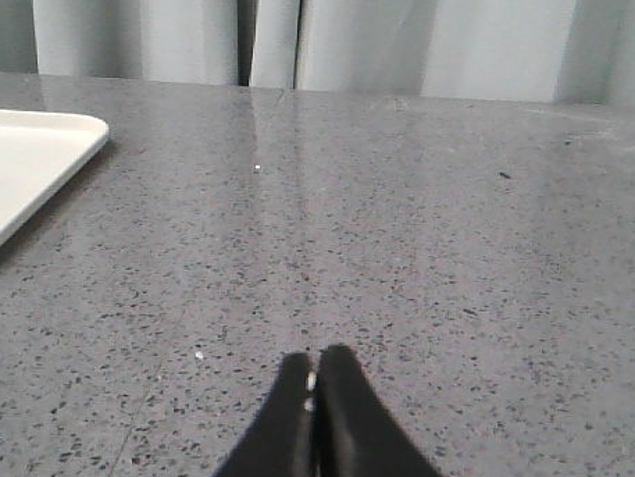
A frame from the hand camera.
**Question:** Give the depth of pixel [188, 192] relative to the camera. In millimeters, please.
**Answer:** 399mm.

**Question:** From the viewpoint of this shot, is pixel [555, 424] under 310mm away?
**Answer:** Yep.

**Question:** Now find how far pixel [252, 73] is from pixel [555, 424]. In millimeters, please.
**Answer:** 466mm.

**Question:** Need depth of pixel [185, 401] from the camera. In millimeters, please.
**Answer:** 240mm.

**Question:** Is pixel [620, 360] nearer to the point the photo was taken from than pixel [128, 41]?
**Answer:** Yep.

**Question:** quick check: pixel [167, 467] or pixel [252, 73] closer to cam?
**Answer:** Pixel [167, 467].

